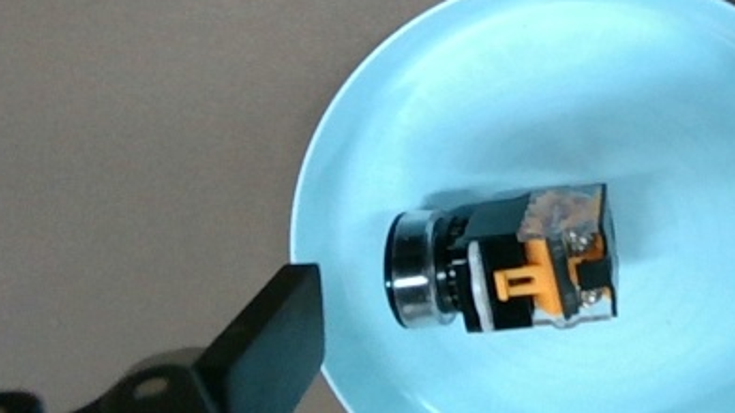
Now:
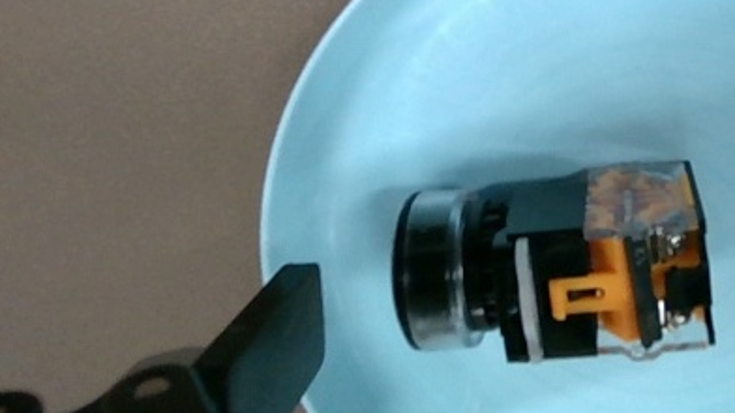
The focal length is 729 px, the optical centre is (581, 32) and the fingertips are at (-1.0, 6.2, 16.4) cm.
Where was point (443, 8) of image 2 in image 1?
[420, 75]
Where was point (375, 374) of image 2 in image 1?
[373, 345]
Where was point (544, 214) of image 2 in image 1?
[491, 224]
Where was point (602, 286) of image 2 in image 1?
[533, 275]
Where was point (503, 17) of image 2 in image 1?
[465, 81]
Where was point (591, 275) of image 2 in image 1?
[524, 267]
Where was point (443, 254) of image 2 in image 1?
[420, 256]
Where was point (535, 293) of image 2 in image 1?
[484, 281]
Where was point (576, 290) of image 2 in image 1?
[514, 279]
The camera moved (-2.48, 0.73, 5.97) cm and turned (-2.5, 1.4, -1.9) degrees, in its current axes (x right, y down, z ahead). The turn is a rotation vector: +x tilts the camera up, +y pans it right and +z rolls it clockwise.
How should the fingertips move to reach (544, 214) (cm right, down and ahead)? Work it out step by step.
Match in image 1: (491, 224)
Lens distortion: small
With the camera's turn undone = (491, 224) rotated by (2.5, -1.4, 1.9) degrees = (468, 188)
Shift in x = 468 - 544 = -76 px
Pixels from centre = 468 - 581 = -113 px
Depth = (focal length × move right - pixels from centre × move ahead) / shift = (729 × (-2.48) - (-113) × 5.97) / (-76) = (-1807.92 - (-674.61)) / (-76) = -1133.31 / (-76) = 14.9 cm
Right of the camera = (x - centre x) × depth / focal length = (544 - 581) × 14.9 / 729 = -0.8 cm
Down from the camera = (y - centre y) × depth / focal length = (214 - 32) × 14.9 / 729 = 3.7 cm
Offset = (right, down, depth) - fingertips = (-0.8, 3.7, 14.9) - (-1.0, 6.2, 16.4) = (0.2, -2.5, -1.5) cm
Between the fingers? no
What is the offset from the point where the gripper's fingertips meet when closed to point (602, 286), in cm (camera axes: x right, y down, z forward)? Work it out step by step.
Match in image 1: (533, 275)
Lens distortion: small
With the camera's turn undone = (533, 275) rotated by (2.5, -1.4, 1.9) degrees = (508, 239)
Shift in x = 508 - 602 = -94 px
Pixels from centre = 508 - 581 = -73 px
Depth = (focal length × move right - pixels from centre × move ahead) / shift = (729 × (-2.48) - (-73) × 5.97) / (-94) = (-1807.92 - (-435.81)) / (-94) = -1372.11 / (-94) = 14.6 cm
Right of the camera = (x - centre x) × depth / focal length = (602 - 581) × 14.6 / 729 = 0.4 cm
Down from the camera = (y - centre y) × depth / focal length = (286 - 32) × 14.6 / 729 = 5.1 cm
Offset = (right, down, depth) - fingertips = (0.4, 5.1, 14.6) - (-1.0, 6.2, 16.4) = (1.4, -1.1, -1.8) cm
Between the fingers? maybe
